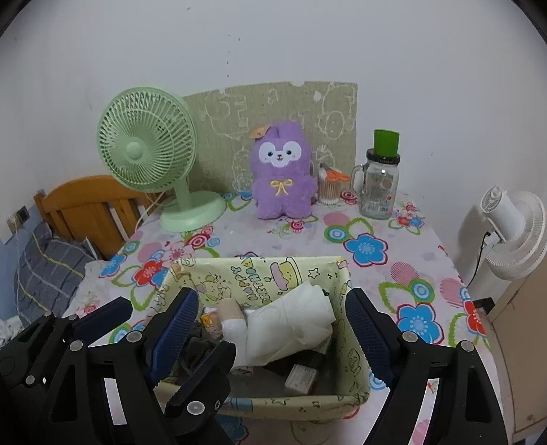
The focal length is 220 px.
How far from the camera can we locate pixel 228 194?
599mm

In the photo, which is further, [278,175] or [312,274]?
[278,175]

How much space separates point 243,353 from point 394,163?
0.399m

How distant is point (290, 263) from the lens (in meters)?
0.230

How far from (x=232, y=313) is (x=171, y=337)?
16.3cm

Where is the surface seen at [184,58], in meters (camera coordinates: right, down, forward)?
(-0.220, -0.415, 0.412)

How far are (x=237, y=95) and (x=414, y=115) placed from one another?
44.1 centimetres

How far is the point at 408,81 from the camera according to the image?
0.387 meters

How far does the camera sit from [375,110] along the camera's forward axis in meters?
0.447

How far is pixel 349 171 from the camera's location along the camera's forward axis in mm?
543

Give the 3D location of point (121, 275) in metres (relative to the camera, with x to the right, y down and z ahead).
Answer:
(-0.303, 0.103, 0.359)

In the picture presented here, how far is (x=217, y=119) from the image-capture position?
0.505 m

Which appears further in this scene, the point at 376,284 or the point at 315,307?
the point at 376,284

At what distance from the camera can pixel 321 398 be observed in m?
0.113

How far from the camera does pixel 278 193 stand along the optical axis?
44.8 cm

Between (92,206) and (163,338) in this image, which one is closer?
(163,338)

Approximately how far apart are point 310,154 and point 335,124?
11.1 cm
